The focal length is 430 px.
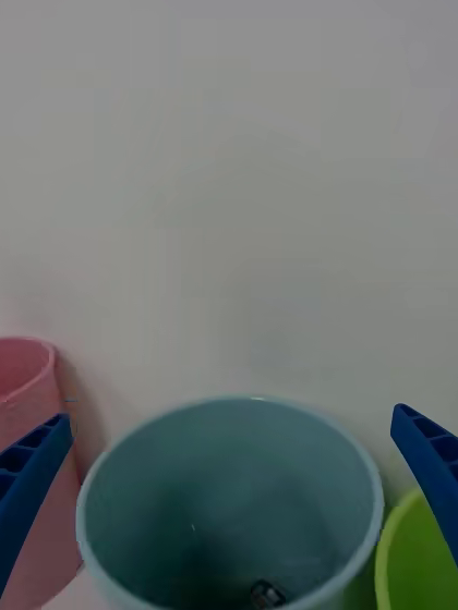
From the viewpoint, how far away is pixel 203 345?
33.8cm

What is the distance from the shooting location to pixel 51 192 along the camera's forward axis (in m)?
0.367

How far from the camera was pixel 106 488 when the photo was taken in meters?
0.265

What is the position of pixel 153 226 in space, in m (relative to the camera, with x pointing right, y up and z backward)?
(-0.058, 0.060, -0.326)

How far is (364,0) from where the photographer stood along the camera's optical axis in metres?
0.212

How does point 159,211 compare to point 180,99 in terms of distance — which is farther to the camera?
point 159,211

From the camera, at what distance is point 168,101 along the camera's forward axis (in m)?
0.285

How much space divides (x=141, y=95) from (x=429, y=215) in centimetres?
20.5

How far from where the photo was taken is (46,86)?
0.331 meters

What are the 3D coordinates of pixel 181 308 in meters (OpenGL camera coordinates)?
(-0.037, -0.003, -0.337)

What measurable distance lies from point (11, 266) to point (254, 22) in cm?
32.5

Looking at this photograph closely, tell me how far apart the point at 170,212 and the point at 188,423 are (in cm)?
15.5

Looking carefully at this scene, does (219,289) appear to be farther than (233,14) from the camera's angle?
Yes

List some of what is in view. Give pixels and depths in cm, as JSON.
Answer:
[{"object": "aluminum can", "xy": [264, 595], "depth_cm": 32.4}, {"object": "light blue bin", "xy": [229, 516], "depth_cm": 33.8}]

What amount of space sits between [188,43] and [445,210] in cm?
18.6

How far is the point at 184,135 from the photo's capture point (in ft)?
0.942

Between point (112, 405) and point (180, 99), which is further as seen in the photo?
point (112, 405)

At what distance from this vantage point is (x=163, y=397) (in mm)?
380
